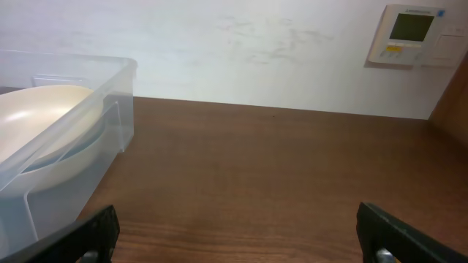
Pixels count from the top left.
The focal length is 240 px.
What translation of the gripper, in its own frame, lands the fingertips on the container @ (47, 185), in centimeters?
The hand-frame displacement from the fingertips to the container @ (47, 185) is 17 cm to the left, 6 cm down and 10 cm forward.
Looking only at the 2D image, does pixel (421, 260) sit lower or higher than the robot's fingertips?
Pixel (421, 260) is lower in the 2D image.
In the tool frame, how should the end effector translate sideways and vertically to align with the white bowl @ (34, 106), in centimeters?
You'd move 32 cm to the left and 5 cm down.
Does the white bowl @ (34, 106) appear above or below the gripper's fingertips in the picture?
In the picture, the white bowl @ (34, 106) is above the gripper's fingertips.
